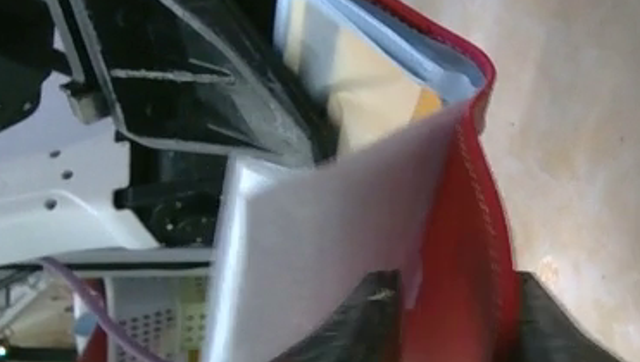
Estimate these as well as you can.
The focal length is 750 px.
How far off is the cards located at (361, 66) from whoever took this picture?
Somewhere near 0.193 metres.
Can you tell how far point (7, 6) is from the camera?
The depth is 0.334 metres.
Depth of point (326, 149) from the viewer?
Point (326, 149) sits about 0.209 metres away.
